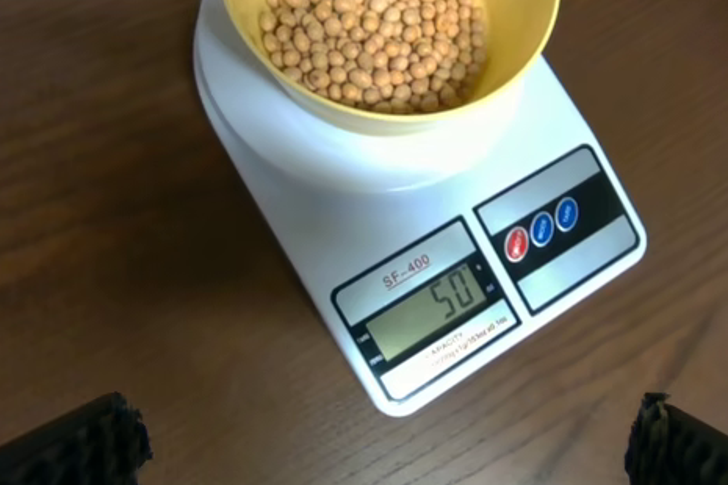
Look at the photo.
### Operator question: is the display on the right of the gripper?
(A) No (B) Yes
(B)

### Along the approach vector, what's the offset from the TCP to the pale yellow bowl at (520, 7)?
(A) 84mm (B) 147mm
(B)

### In the wrist-mounted camera's picture, how far above or below the tool's aim does the pale yellow bowl appear?
(A) 71mm down (B) 71mm up
(B)

### Which way should the end effector shift to line up with the scale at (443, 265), left or right?
(A) right (B) left
(A)

### What's the approach-axis offset to the display from the fingertips?
(A) 44mm (B) 27mm (C) 72mm (D) 119mm
(D)

### left shift needed to align gripper with the pale yellow bowl?
(A) No (B) Yes
(A)

### how far forward must the claw go to be level with the scale
(A) 246mm (B) 125mm (C) 33mm (D) 64mm
(B)

